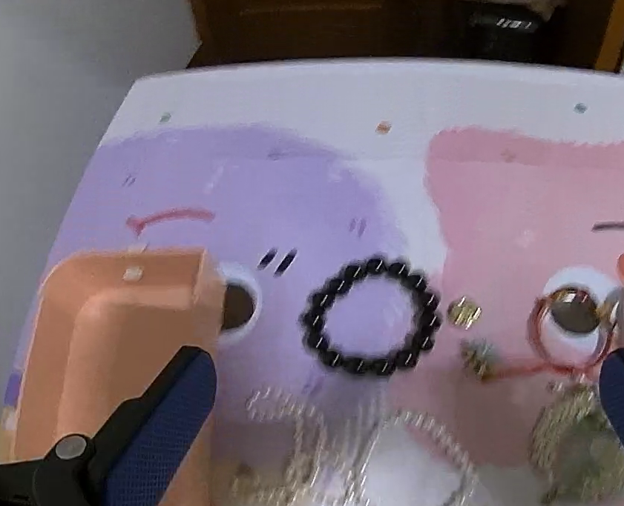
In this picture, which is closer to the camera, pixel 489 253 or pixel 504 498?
pixel 504 498

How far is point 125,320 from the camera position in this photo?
323 millimetres

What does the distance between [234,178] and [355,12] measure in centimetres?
133.4

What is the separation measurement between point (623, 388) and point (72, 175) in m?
1.182

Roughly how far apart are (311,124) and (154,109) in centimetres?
18.6

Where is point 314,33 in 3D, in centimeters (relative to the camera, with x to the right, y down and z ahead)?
(-1.7, -80.3, 155.3)

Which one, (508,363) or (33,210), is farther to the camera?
(33,210)

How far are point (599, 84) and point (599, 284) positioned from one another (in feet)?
0.907

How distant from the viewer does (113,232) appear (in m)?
0.377

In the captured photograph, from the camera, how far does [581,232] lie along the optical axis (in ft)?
1.040

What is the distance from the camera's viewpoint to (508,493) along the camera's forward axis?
0.740 feet

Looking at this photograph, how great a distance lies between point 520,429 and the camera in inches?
9.68

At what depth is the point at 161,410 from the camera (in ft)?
0.290

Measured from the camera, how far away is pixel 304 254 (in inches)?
13.36

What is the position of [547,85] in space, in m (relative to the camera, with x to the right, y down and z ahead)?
(0.249, -0.182, 0.423)

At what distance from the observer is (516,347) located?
0.276 meters

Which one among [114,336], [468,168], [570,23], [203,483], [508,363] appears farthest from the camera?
[570,23]

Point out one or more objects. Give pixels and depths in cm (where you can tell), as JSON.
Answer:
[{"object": "black bead bracelet", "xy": [374, 325]}, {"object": "bench", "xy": [553, 105], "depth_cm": 40.3}, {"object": "pearl strands", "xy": [361, 453]}, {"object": "pink box", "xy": [107, 351], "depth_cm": 31.1}, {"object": "small gold charm", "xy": [464, 310], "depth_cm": 29.6}]
